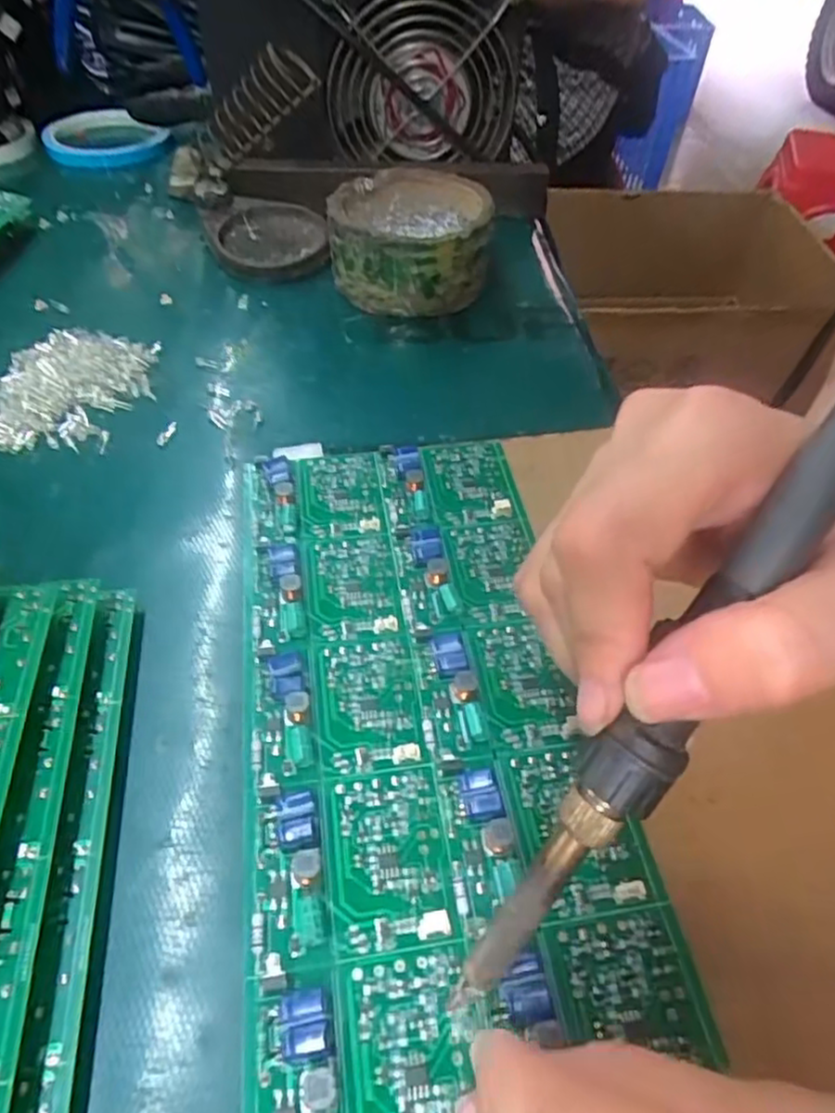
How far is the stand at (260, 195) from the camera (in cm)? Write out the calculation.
Edges: (320, 83), (201, 224)
Actual size ≈ 10.5 cm
Apparent size = √((320 − 201)² + (224 − 83)²) = 185 px
Focal length ≈ 680 px
Depth = focal length × actual size ÷ apparent size = 680 × 10.5 ÷ 185 = 38.6 cm
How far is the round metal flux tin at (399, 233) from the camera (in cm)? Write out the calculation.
Edges: (328, 240), (491, 240)
Actual size ≈ 9.1 cm
Apparent size = 491 − 328 = 163 px
Depth = focal length × actual size ÷ apparent size = 680 × 9.1 ÷ 163 = 38.0 cm
